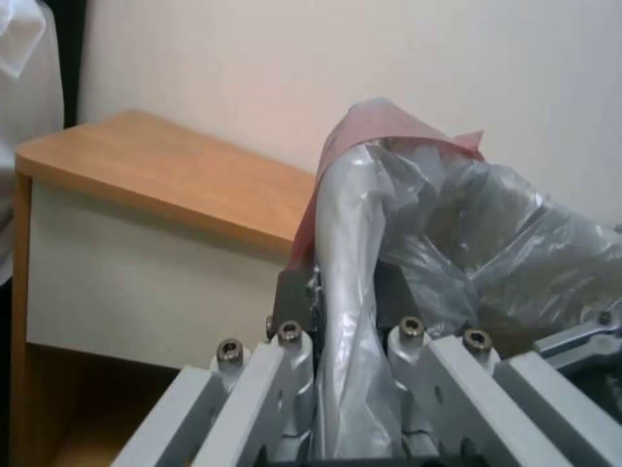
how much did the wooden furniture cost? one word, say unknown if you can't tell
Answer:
Unknown
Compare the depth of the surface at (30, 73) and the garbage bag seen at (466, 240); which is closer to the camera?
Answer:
garbage bag seen at (466, 240)
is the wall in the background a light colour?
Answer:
Yes, the wall is a pale off-white.
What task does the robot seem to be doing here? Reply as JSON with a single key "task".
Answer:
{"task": "handling a plastic bag"}
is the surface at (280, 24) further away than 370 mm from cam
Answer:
Yep.
